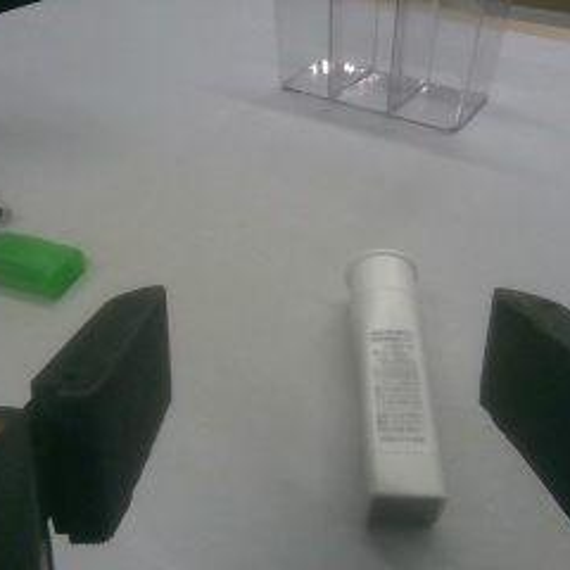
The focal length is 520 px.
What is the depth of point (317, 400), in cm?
17.4
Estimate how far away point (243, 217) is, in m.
0.250
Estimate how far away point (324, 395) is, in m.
0.176
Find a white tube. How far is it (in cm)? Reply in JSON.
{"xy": [395, 381], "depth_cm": 15.2}
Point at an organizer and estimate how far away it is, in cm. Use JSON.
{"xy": [395, 60], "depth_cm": 28.9}
